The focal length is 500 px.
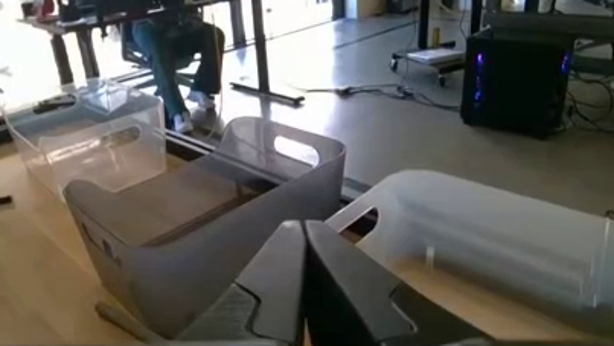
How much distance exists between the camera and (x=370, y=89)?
3.527 metres

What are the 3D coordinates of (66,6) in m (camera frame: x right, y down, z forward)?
(-1.190, -0.822, 2.303)

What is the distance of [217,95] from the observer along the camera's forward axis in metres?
3.327

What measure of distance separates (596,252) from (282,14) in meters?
5.012

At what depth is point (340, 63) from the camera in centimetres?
418.4

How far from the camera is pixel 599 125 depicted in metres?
2.749

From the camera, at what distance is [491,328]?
0.323 m

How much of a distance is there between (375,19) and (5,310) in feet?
18.742

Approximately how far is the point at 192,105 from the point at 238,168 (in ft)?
9.763

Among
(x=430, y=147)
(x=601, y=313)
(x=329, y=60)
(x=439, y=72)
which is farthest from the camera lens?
(x=329, y=60)

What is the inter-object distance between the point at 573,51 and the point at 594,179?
0.735m

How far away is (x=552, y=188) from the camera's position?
2.199m

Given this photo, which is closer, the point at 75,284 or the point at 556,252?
the point at 556,252

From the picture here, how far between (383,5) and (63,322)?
5.969 meters

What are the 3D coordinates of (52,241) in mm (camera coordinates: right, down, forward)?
(-234, 63, 435)

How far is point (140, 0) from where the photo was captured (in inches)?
92.06

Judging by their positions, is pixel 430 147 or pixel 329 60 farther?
pixel 329 60

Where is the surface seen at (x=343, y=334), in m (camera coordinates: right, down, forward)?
(0.005, 0.023, 0.074)

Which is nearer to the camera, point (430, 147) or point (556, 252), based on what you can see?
point (556, 252)

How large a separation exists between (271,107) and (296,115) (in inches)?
9.50

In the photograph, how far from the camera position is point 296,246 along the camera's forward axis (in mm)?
90

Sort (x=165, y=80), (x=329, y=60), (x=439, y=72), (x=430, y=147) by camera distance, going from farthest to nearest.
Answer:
(x=329, y=60) > (x=439, y=72) > (x=165, y=80) > (x=430, y=147)

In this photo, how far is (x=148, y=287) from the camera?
0.301 metres
